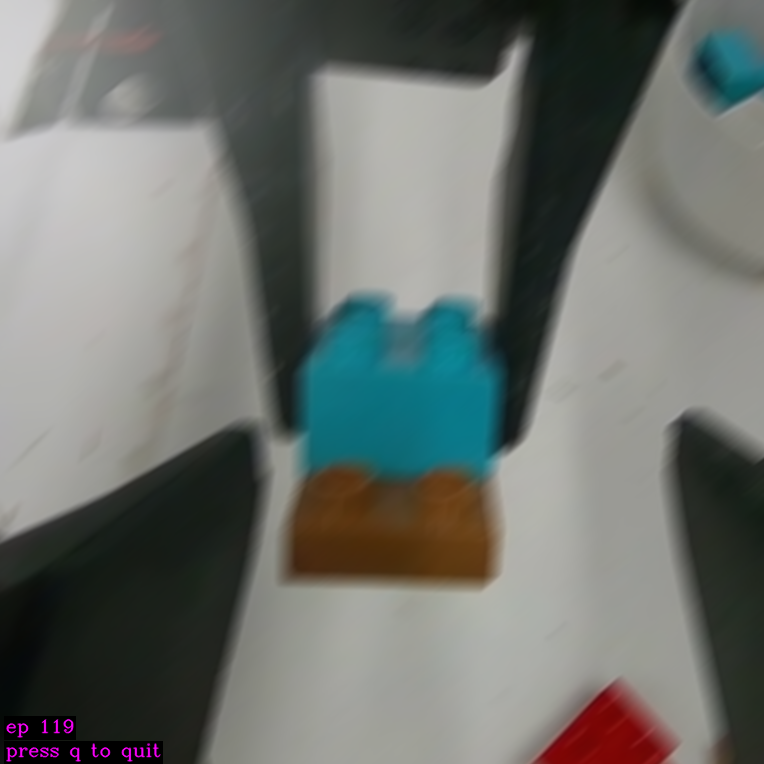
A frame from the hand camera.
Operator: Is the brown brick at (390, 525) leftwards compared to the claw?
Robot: yes
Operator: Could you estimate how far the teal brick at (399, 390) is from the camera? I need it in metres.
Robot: 0.138
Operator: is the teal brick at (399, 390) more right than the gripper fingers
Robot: no
